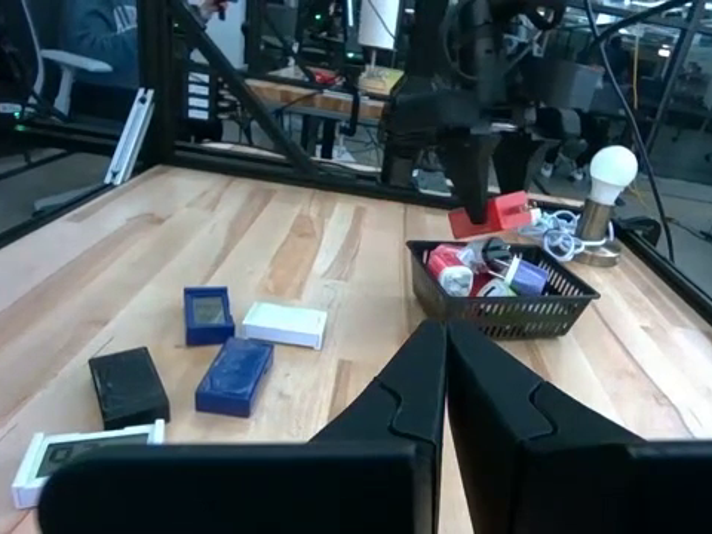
Q1. Teleop here, how wide is the partly hidden blue block at pixel 241,364 so I can set the jaws? Give it in cm. Reply in plain English.
A1. Side to side, the width of the partly hidden blue block at pixel 241,364 is about 3.5 centimetres.

Q2. What's the camera depth reading for the partly hidden blue block at pixel 241,364? Give it in cm. Reply in plain English.
A2. From the viewpoint of this photo, the partly hidden blue block at pixel 241,364 is 32.8 centimetres away.

